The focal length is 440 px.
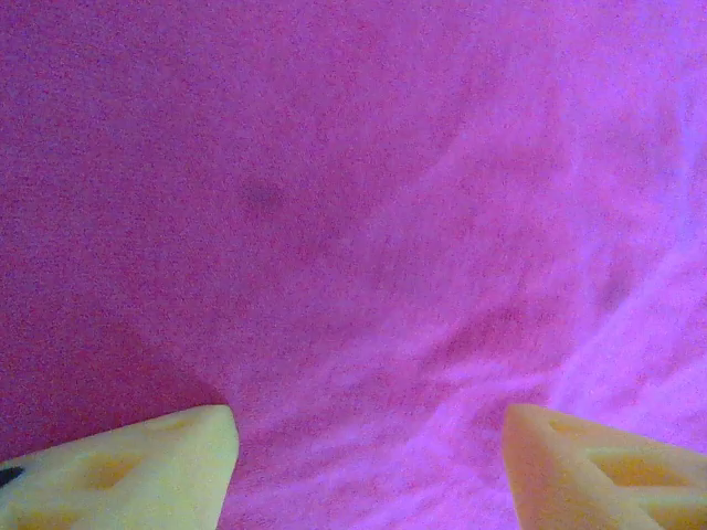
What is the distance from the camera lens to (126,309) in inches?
2.97

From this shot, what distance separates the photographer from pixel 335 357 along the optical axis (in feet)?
0.288

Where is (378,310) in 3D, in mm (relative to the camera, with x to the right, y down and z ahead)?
(4, 9, 89)

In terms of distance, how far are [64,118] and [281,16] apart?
0.120 feet

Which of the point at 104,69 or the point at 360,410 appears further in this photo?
the point at 360,410

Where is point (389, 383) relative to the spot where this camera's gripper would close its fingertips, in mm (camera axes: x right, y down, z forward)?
(5, -9, 3)

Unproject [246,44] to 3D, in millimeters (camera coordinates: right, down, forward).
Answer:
(-18, -35, 69)

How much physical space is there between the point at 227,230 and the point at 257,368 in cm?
2.7

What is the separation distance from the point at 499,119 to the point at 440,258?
3.0cm

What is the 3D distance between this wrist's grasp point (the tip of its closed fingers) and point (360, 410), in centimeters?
0.4

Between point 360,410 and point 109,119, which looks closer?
point 109,119

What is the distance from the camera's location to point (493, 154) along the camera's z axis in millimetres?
87

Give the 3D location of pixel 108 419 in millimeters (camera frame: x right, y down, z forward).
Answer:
(-45, 28, 78)

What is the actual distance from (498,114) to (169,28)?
60 mm

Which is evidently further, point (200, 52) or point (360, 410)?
point (360, 410)

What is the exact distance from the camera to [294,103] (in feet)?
0.244

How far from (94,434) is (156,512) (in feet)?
0.082

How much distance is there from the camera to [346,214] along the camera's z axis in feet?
0.268

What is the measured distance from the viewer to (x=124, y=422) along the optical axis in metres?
0.080

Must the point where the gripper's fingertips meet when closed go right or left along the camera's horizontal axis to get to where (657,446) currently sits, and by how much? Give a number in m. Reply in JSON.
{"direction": "right", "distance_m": 0.047}

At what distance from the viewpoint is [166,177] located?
0.073 metres

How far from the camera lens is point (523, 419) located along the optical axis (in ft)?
0.270

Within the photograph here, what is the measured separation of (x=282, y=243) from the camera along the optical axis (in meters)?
0.081

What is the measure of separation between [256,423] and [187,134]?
2.19 inches
